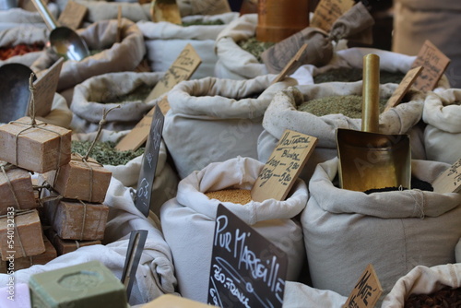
the soap block at column 80, row 180 distance to camera ... 4.1 ft
the cardboard label tag at column 149, row 163 depth ... 4.4 ft
depth at the spot at pixel column 455, row 202 ... 4.0 ft
the spot at pixel column 435, row 79 camera distance ... 5.1 ft
the brass scoop at column 372, row 146 distance from the cardboard label tag at column 149, row 163 ... 1.1 ft
depth at the white fabric sack at column 329, row 122 ... 4.4 ft
measured depth of the brass scoop at column 372, row 146 ... 4.5 ft
